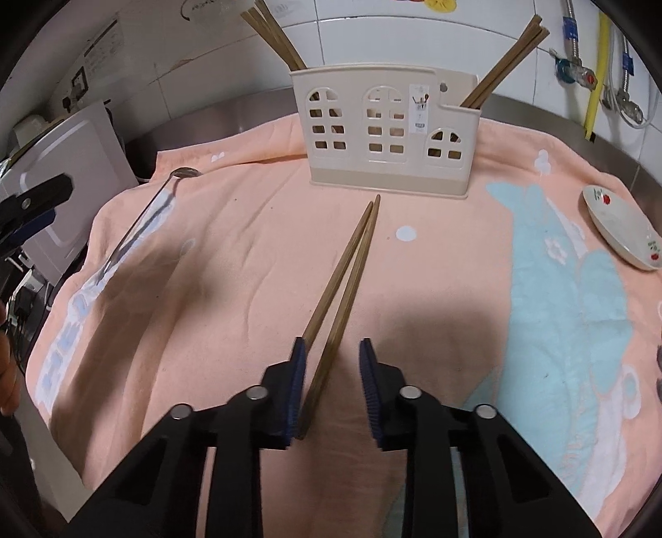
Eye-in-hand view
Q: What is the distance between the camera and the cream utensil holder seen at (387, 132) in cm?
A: 21.6 centimetres
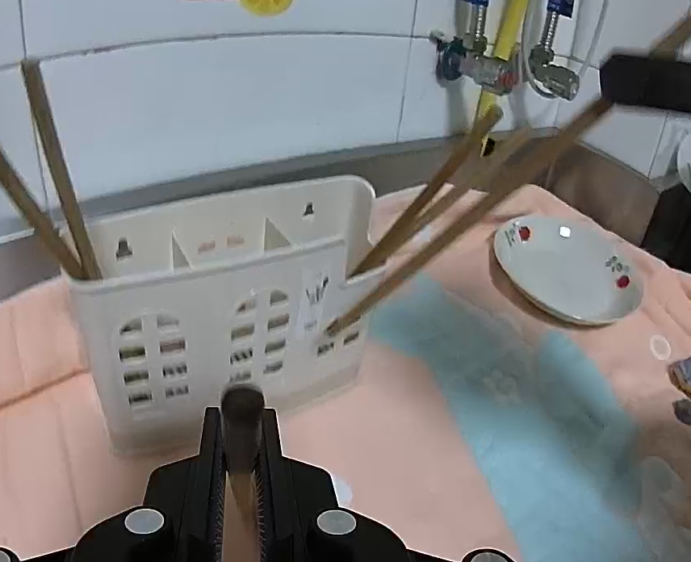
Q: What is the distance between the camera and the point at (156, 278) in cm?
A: 21.7 centimetres
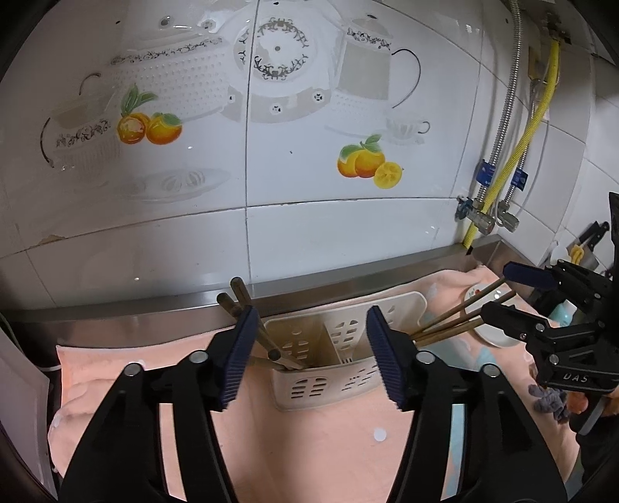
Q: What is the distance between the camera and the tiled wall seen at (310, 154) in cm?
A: 23.1 centimetres
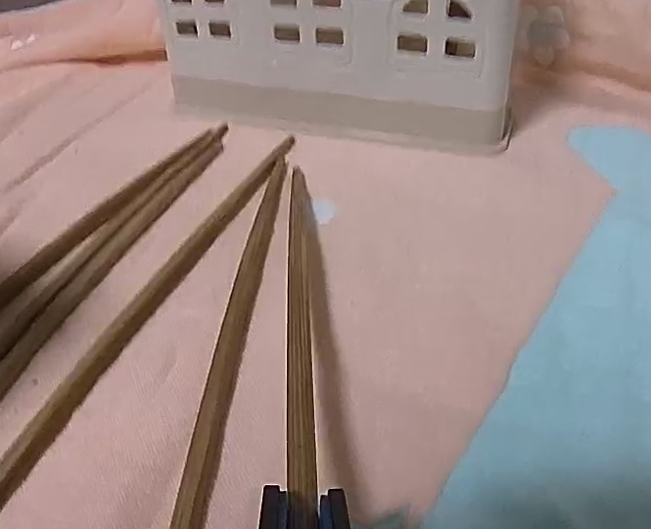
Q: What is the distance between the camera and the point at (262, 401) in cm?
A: 17.8 centimetres
